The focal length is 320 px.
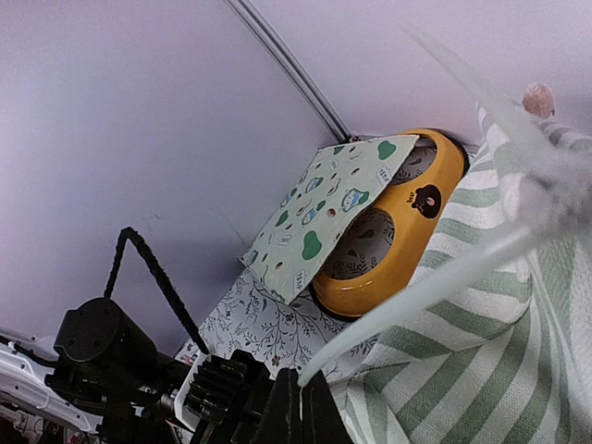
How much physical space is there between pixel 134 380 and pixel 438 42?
0.530 m

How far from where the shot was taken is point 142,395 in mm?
205

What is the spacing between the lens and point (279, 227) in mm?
639

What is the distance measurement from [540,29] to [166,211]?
69.3 centimetres

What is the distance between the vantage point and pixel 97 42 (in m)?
0.446

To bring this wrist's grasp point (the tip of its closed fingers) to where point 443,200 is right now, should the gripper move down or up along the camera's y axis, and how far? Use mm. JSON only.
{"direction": "up", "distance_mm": 81}

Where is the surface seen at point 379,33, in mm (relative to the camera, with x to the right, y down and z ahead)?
(132, -301, 437)

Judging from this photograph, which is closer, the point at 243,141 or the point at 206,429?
the point at 206,429

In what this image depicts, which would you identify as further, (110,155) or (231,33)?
(231,33)

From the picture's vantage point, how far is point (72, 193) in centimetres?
49.7

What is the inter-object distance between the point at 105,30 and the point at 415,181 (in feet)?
2.031

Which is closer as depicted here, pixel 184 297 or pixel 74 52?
pixel 74 52

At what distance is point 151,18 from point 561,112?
2.343ft

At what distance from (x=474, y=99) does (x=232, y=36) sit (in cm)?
49.3

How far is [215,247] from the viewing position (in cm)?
68.7

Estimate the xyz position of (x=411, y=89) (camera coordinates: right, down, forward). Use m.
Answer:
(0.199, -0.230, 0.498)

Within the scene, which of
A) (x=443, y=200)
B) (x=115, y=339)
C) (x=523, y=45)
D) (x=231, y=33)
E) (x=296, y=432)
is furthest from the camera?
(x=231, y=33)

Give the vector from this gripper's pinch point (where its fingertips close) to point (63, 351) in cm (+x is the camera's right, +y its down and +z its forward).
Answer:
(-17.8, 4.6, 8.5)

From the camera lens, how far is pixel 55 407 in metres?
0.317

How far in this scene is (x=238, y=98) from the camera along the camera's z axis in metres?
0.632

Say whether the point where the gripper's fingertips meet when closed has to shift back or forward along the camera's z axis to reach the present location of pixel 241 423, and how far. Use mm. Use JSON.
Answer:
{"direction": "forward", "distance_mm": 97}

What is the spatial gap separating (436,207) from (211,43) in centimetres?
53.1

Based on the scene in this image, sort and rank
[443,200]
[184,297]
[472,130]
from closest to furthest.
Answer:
1. [443,200]
2. [472,130]
3. [184,297]

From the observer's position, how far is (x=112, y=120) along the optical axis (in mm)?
507

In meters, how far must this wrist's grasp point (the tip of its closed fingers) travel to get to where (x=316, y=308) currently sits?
0.391

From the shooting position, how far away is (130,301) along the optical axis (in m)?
0.605

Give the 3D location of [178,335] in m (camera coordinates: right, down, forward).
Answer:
(-0.285, 0.273, 0.681)
